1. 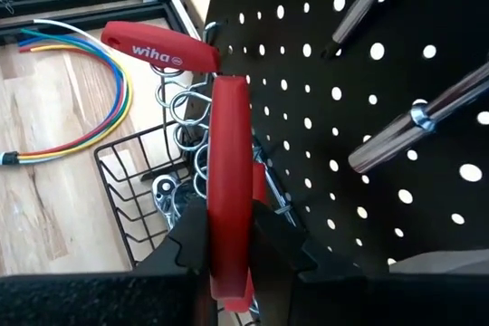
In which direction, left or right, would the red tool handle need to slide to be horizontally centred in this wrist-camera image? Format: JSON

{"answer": "right"}

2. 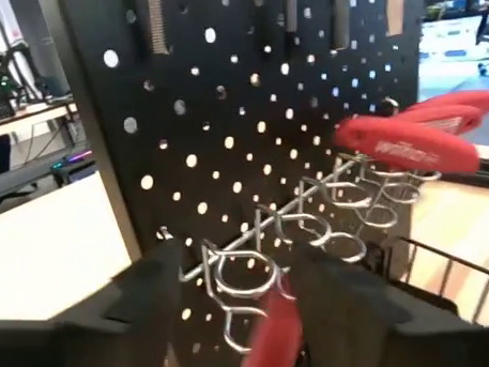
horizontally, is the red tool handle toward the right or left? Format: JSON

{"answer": "right"}

